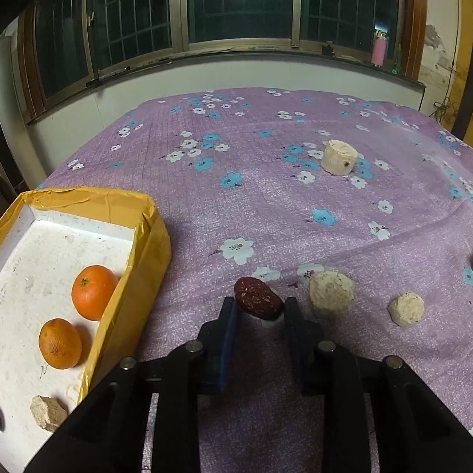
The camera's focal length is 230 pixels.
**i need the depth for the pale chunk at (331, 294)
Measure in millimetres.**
approx. 116 millimetres

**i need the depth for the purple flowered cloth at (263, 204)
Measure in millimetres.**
approx. 180 millimetres

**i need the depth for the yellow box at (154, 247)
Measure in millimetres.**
approx. 117 millimetres

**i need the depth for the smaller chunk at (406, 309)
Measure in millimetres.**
approx. 108 millimetres

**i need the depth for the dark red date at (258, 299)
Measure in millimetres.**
approx. 116 millimetres

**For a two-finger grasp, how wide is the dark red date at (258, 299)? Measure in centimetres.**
approx. 1.9 centimetres

